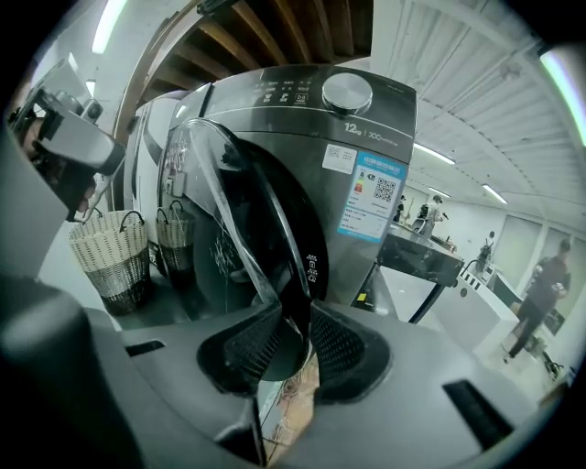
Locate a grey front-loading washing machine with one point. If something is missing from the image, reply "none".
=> <352, 136>
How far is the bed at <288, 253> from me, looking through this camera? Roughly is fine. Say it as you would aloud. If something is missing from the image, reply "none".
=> none
